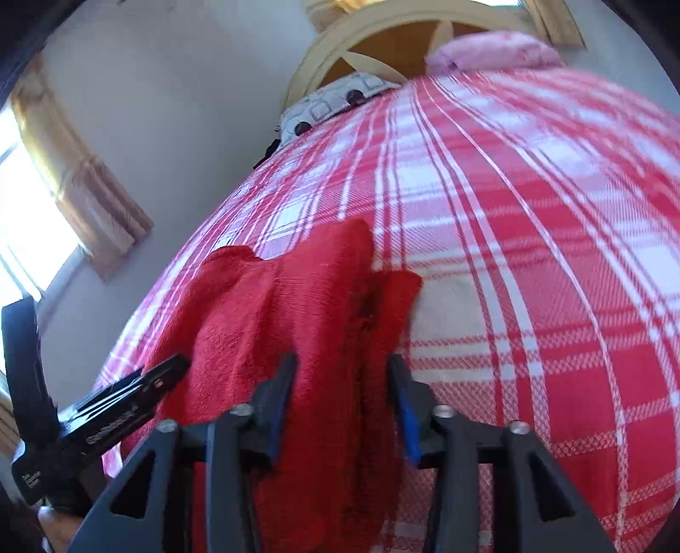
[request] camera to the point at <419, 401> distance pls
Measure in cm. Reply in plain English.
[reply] Its depth is about 7.8 cm.
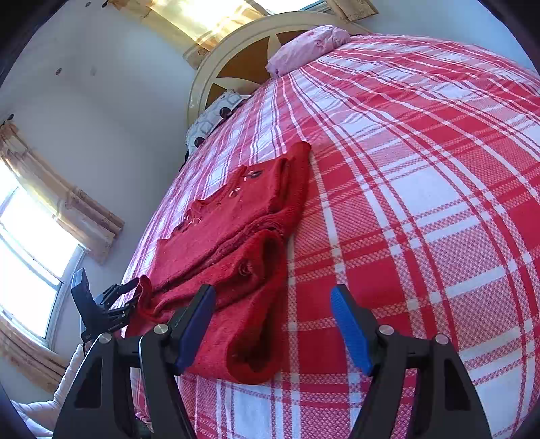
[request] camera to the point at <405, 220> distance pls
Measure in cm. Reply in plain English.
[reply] Its depth is about 12.3 cm.
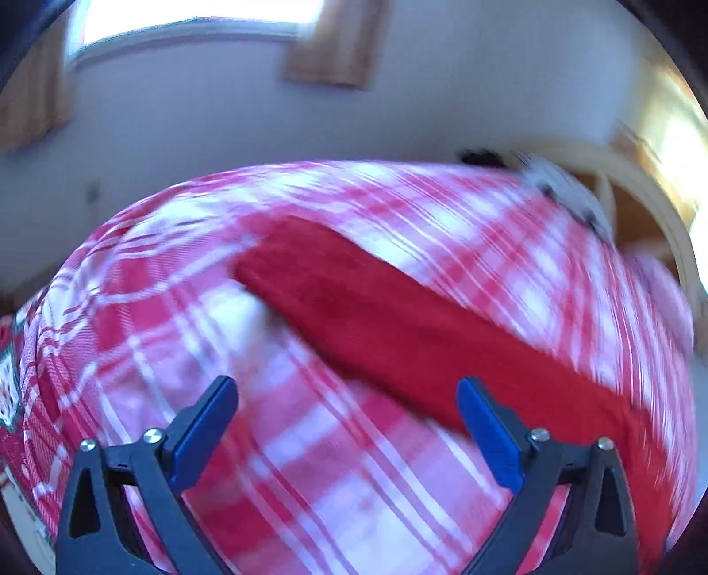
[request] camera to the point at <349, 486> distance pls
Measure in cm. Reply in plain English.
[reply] Its depth is about 11.8 cm.
